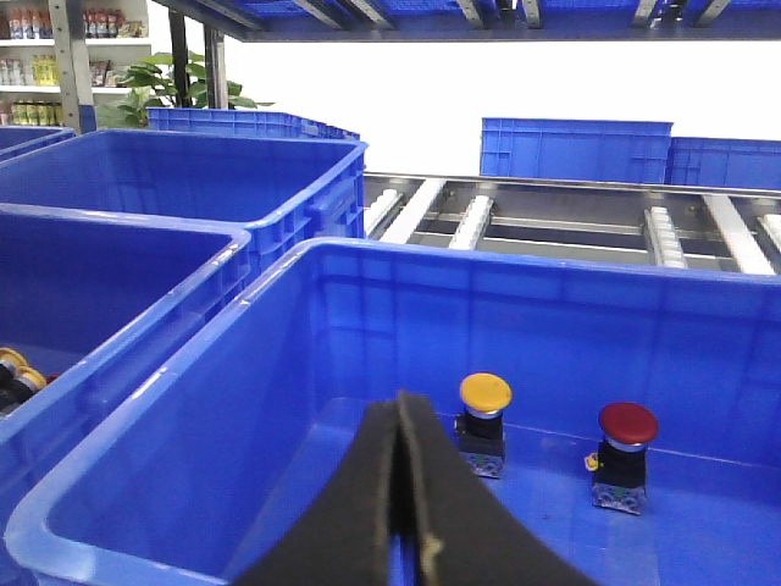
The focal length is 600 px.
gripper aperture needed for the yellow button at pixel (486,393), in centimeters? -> Maybe 3.7 cm.
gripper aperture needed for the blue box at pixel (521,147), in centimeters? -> Maybe 11.1 cm.
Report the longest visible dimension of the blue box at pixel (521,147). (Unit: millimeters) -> It's about 343 mm long.
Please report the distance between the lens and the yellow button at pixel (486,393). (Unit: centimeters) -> 43.3 cm from the camera.
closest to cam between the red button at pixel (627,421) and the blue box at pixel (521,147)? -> It's the red button.
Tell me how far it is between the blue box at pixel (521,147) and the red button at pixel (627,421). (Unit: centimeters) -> Estimated: 87.7 cm.
